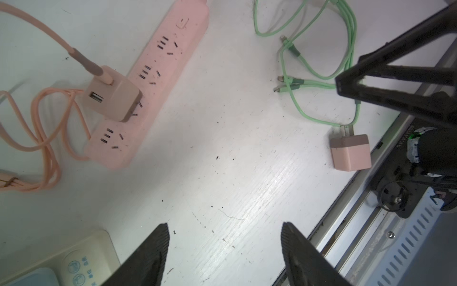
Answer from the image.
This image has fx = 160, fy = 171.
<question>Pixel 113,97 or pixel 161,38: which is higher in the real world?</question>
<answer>Pixel 113,97.</answer>
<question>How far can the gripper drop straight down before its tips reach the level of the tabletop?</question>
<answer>Roughly 128 millimeters.</answer>
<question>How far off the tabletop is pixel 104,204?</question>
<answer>Roughly 0 millimeters.</answer>
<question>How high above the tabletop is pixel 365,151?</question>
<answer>Roughly 26 millimeters.</answer>
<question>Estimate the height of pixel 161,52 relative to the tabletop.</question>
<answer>Roughly 28 millimeters.</answer>
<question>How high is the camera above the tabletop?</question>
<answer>Roughly 227 millimeters.</answer>
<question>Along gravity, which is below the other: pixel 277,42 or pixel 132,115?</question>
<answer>Pixel 277,42.</answer>
